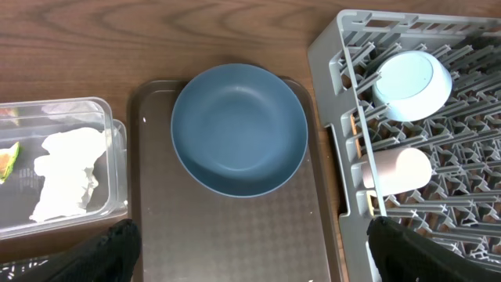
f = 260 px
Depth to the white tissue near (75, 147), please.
It's about 32.8 cm away.
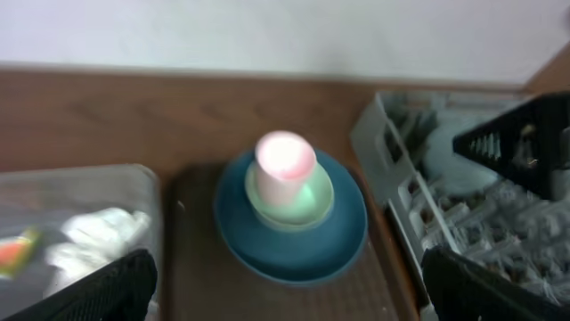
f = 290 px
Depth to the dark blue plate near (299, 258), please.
It's about 38.2 cm away.
